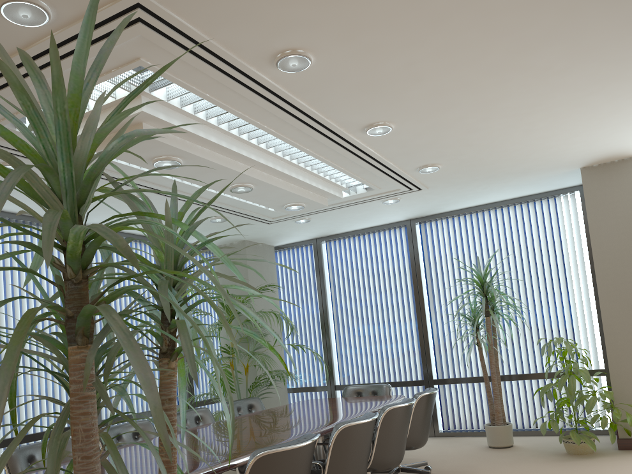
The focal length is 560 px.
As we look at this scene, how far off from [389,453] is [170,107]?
3.06 meters

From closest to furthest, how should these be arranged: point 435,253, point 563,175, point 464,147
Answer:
point 464,147 < point 563,175 < point 435,253

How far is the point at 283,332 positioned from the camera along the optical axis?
29.4 ft

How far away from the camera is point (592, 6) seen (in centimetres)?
319

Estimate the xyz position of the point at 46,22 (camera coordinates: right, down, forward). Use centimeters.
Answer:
(-127, -101, 278)

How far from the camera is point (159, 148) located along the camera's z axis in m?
4.03

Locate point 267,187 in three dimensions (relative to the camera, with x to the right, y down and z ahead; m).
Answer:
(-0.44, -0.45, 5.19)

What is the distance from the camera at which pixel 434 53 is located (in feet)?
11.5

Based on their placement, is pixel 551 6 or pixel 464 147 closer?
pixel 551 6

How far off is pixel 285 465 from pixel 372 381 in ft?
17.4

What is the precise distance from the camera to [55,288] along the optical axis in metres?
6.24

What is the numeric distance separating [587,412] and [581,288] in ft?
6.43

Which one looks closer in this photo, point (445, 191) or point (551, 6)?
point (551, 6)

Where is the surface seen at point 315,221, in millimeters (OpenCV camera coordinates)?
(-13, -206, 7552)

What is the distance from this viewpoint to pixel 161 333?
1232mm

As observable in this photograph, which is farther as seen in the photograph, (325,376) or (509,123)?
(325,376)

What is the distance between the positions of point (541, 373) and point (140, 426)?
16.0 ft

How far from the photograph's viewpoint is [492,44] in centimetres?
348

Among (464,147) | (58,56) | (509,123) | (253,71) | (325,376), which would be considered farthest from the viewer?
(325,376)

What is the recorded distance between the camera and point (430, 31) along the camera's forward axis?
326 cm

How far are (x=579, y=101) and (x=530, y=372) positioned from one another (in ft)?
13.0

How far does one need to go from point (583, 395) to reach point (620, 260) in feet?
4.88

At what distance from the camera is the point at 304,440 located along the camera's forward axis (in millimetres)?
3098
